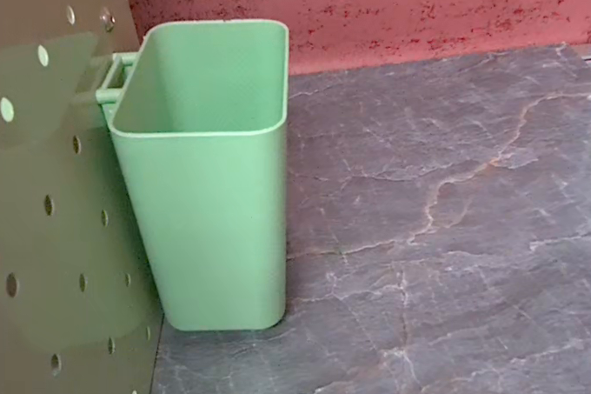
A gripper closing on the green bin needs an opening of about 5.7 cm.
